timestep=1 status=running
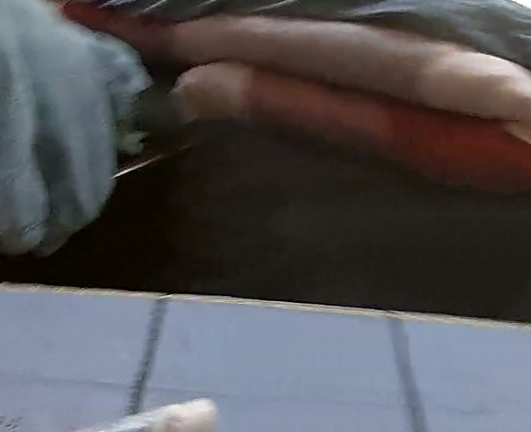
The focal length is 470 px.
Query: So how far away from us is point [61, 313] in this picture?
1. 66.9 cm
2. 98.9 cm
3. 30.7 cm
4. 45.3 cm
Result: 3
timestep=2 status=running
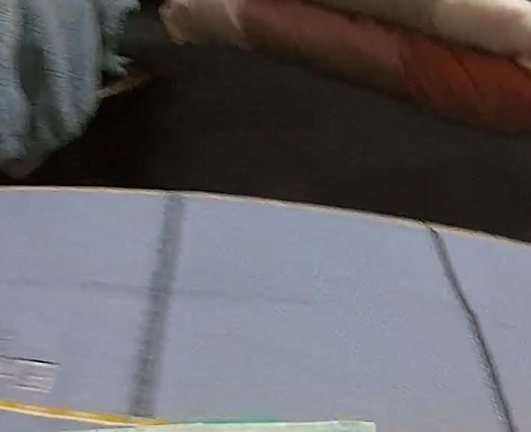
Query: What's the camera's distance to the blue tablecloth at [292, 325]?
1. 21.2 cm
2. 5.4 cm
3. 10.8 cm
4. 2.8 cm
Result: 1
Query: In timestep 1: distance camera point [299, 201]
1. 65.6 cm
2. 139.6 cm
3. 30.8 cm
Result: 1
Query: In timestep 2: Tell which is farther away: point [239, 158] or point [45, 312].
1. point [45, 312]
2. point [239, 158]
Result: 2
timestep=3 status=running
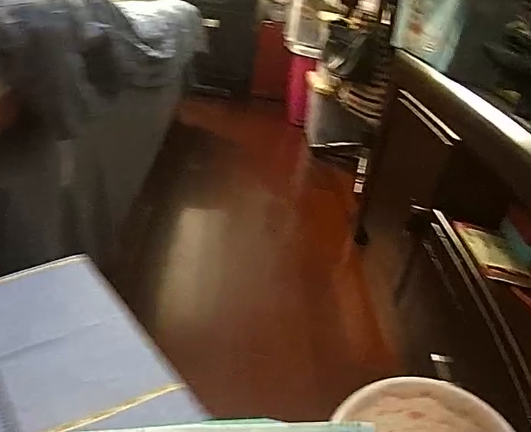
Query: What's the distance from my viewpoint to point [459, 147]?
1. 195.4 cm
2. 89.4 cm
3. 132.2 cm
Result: 2
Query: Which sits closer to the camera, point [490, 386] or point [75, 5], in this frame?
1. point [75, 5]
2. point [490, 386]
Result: 1
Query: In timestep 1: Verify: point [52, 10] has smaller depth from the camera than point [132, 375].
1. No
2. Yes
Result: 1
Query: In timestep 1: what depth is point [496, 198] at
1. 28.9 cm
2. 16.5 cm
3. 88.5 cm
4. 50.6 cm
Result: 4
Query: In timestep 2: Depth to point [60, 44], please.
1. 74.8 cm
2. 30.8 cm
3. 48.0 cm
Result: 3
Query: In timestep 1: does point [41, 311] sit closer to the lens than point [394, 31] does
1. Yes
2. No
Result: 1
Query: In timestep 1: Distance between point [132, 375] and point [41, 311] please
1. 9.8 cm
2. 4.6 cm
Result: 1
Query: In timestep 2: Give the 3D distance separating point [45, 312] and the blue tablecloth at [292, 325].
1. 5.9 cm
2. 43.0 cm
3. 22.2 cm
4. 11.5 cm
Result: 4
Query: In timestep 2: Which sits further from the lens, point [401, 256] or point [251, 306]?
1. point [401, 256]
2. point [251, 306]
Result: 1
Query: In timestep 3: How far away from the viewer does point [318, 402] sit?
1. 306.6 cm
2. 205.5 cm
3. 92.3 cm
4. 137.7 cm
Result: 3
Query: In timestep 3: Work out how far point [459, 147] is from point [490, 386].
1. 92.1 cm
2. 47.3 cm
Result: 2
